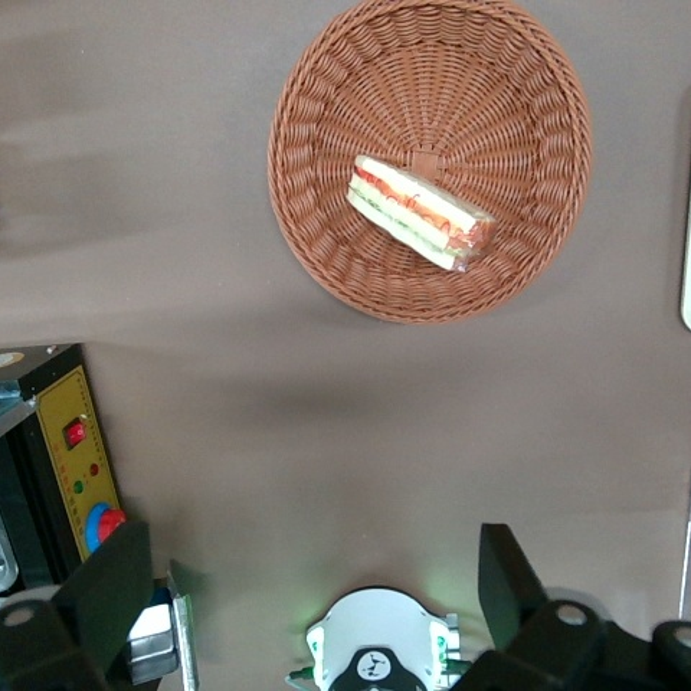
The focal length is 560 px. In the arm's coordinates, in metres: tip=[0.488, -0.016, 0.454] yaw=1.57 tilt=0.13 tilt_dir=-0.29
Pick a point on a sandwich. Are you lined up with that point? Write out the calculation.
Sandwich: pixel (441, 226)
Going straight down, the gripper lands at: (362, 285)
Error right in the image ≈ 0.069 m
Error up in the image ≈ 0.063 m
Image right, in the arm's axes = (cos(yaw), sin(yaw)) = (cos(1.57), sin(1.57)) = (0.001, 1.000)
Image up, in the arm's axes = (-sin(yaw), cos(yaw)) = (-1.000, 0.001)
Move = error right · image right + error up · image up = 0.069 · (0.001, 1.000) + 0.063 · (-1.000, 0.001) = (-0.063, 0.069) m
Goal = tip + move = (0.488, -0.016) + (-0.063, 0.069) = (0.425, 0.053) m
Length of the move = √((-0.063)² + 0.069²) = 0.093 m
Lined up (within 0.02 m)? 0.093 ≥ 0.02, so no
